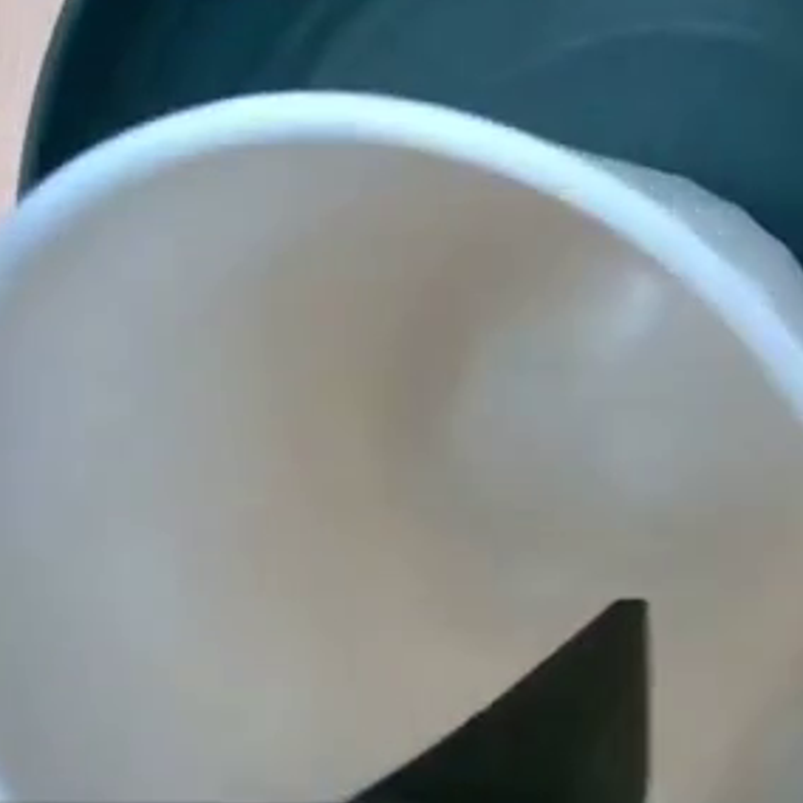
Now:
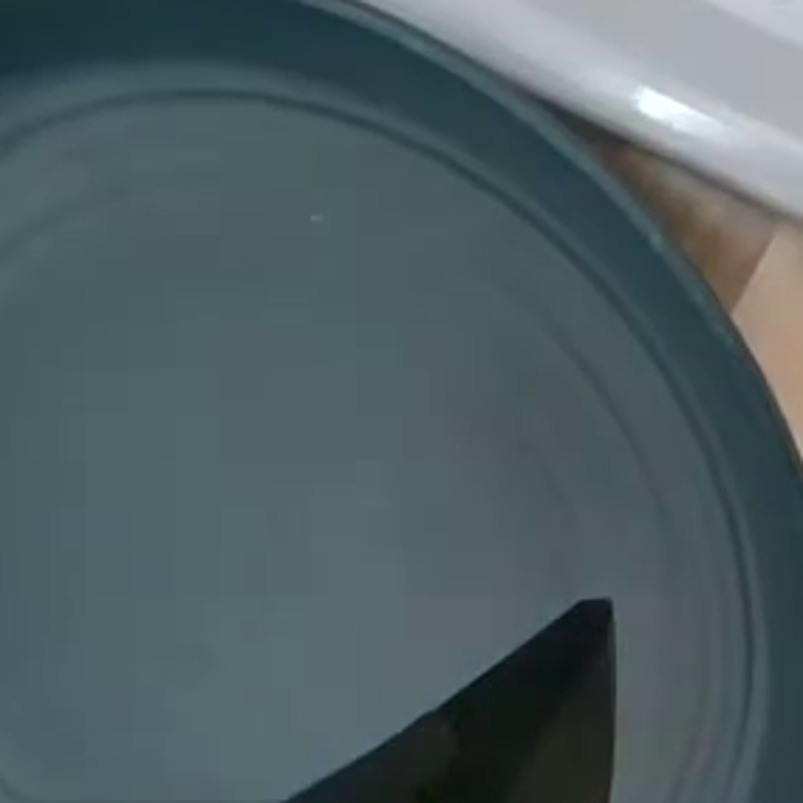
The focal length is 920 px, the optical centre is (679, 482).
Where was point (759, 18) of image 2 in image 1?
out of view
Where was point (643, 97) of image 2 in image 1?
out of view
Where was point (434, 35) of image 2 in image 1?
out of view
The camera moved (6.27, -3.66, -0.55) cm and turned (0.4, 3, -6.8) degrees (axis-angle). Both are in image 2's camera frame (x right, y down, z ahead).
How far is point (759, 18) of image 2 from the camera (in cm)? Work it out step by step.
Match in image 1: out of view, so can't triangulate
Depth by eye ~ 13.2 cm
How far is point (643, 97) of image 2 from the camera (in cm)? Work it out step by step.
Match in image 1: out of view, so can't triangulate
Depth by eye ~ 12.0 cm
